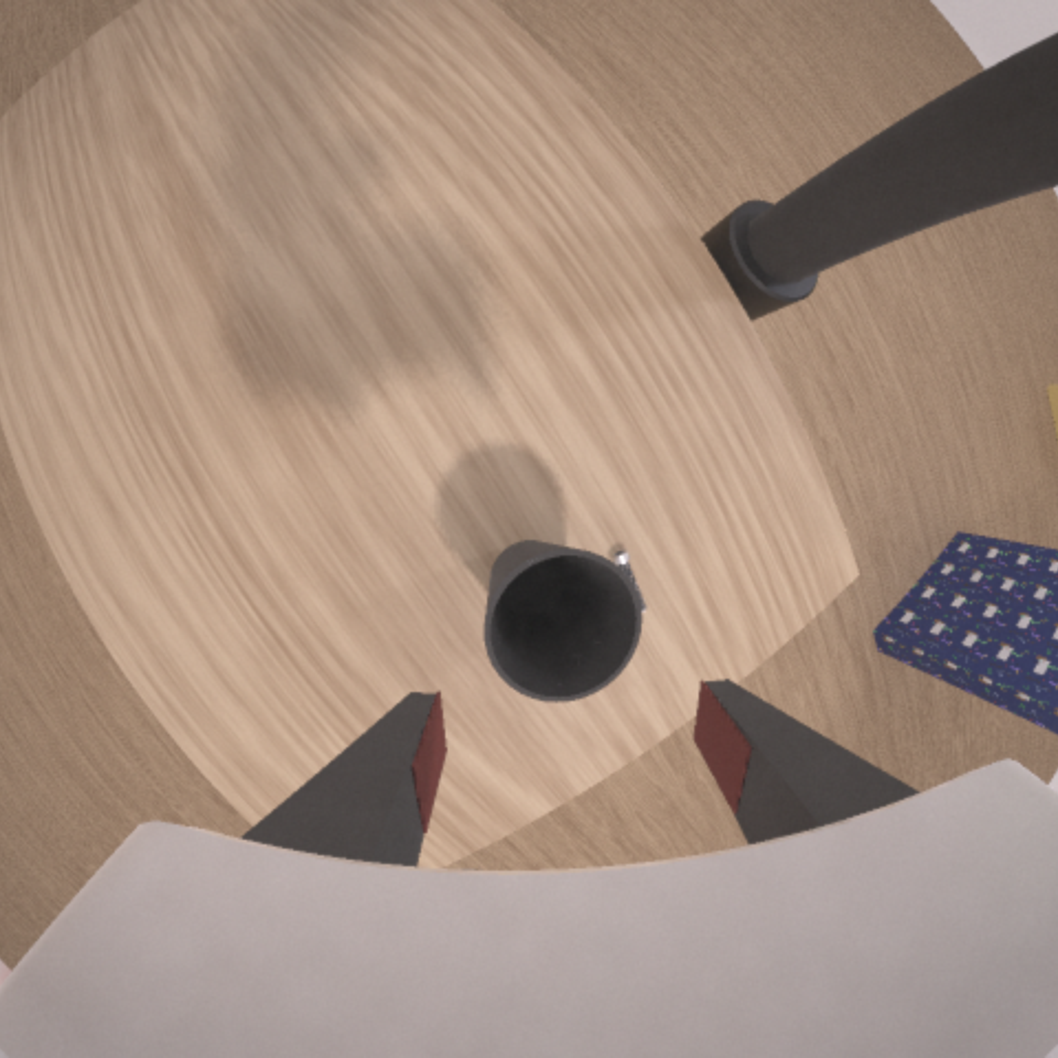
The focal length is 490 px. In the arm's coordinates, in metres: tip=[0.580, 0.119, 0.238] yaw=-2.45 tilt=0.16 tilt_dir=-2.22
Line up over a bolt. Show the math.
Bolt: at (624, 563)
Where the gripper would land: (499, 570)
Error right in the image ~ 0.086 m
Error up in the image ~ -0.003 m
Image right, in the arm's axes = (cos(yaw), sin(yaw)) = (cos(-2.45), sin(-2.45)) = (-0.770, -0.638)
Image up, in the arm's axes = (-sin(yaw), cos(yaw)) = (0.638, -0.770)
Move = error right * image right + error up * image up = 0.086 * (-0.770, -0.638) + (-0.003) * (0.638, -0.770) = (-0.068, -0.053) m
New position = tip + move = (0.580, 0.119) + (-0.068, -0.053) = (0.512, 0.066) m
Distance to move = sqrt((-0.068)**2 + (-0.053)**2) = 0.086 m
Lined up to begin with (within 0.02 m)? 0.086 >= 0.02, so no
